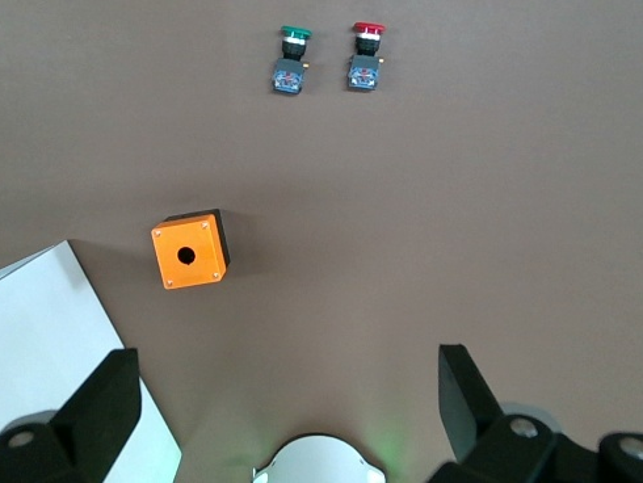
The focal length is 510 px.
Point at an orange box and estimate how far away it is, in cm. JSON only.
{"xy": [190, 243], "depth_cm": 61.2}
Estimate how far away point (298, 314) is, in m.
0.693
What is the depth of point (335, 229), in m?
0.673
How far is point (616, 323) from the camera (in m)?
0.690
